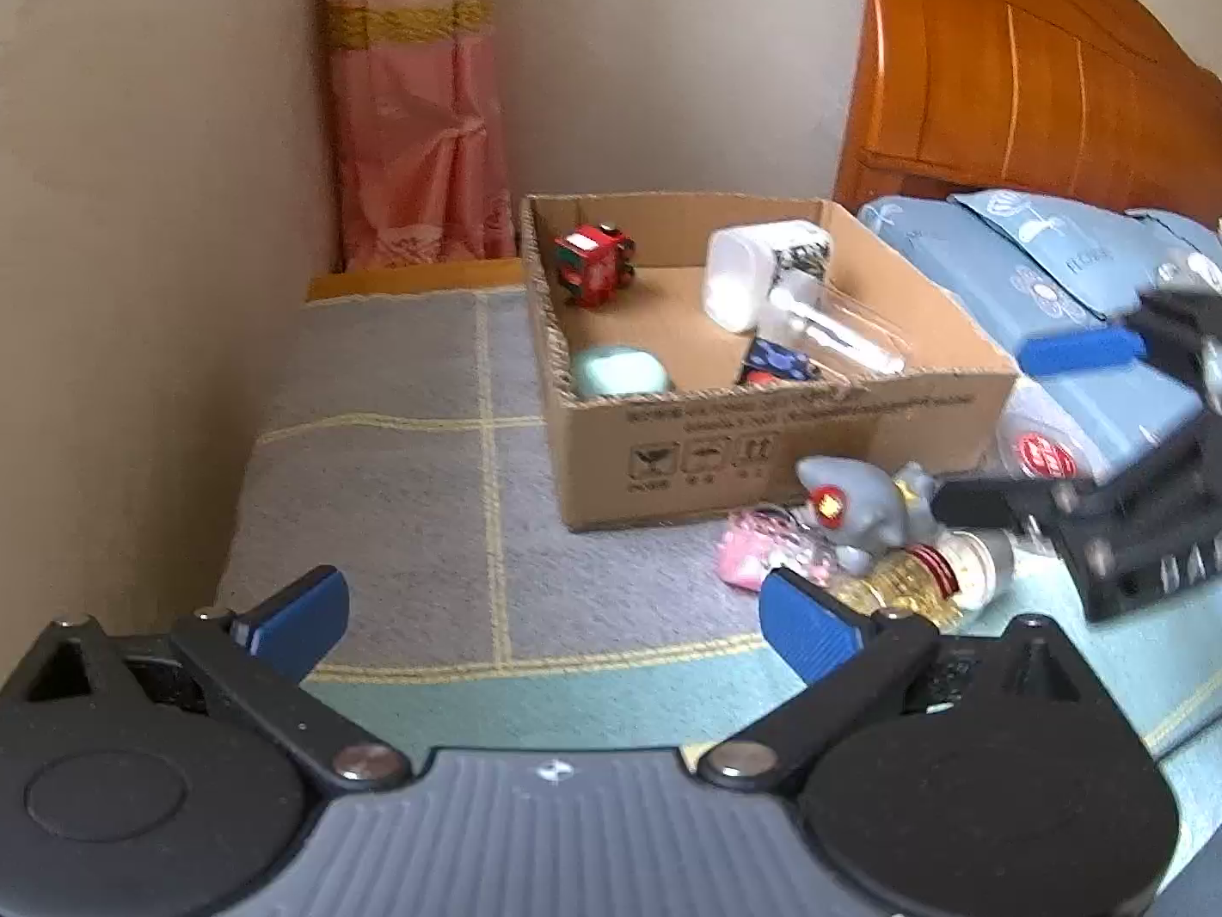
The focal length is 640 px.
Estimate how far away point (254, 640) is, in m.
0.094
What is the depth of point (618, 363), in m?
0.332
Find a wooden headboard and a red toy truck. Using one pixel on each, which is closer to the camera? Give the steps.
Wooden headboard: at (1013, 66), depth ~ 89.6 cm
Red toy truck: at (592, 256), depth ~ 39.1 cm
Compare the depths: 39.1 < 89.6
Closer: red toy truck
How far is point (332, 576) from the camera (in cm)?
12.8
